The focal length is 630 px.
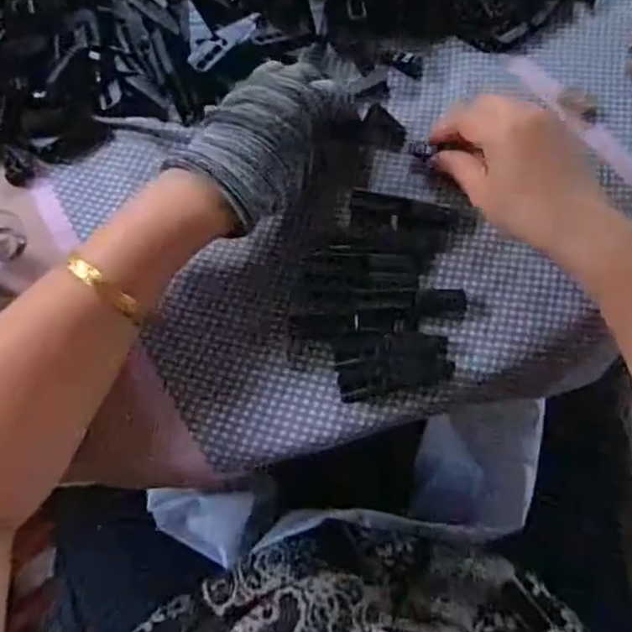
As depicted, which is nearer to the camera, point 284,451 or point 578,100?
point 284,451

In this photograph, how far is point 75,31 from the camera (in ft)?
1.33

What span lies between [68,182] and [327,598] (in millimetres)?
295

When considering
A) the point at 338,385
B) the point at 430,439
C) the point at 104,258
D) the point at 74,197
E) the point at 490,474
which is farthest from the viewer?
the point at 430,439

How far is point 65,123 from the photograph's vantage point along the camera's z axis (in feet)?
1.33

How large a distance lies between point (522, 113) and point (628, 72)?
13.8 centimetres

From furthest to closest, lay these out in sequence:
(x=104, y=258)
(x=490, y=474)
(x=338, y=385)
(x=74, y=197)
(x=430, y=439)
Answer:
(x=430, y=439) > (x=490, y=474) > (x=74, y=197) > (x=338, y=385) > (x=104, y=258)

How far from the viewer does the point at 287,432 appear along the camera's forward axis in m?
0.36

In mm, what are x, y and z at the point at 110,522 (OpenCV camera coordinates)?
(-190, 186, 633)

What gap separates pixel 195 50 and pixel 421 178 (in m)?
0.17

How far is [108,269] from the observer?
320 millimetres

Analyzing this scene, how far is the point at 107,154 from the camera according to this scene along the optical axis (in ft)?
1.34

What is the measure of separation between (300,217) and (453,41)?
0.18 metres

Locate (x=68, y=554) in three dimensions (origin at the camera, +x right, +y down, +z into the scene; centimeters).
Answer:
(-22.1, 20.7, 61.6)

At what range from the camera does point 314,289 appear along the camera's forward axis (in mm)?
363

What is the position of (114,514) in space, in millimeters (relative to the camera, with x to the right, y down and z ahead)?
(-187, 180, 635)

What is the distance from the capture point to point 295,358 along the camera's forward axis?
364 millimetres

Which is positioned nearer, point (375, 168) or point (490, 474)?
point (375, 168)

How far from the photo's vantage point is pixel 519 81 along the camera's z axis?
1.362 ft

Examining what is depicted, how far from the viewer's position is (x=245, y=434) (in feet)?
1.18

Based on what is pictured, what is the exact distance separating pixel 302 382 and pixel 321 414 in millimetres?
20

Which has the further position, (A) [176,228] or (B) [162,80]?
(B) [162,80]

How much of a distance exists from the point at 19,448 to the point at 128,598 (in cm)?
35.9
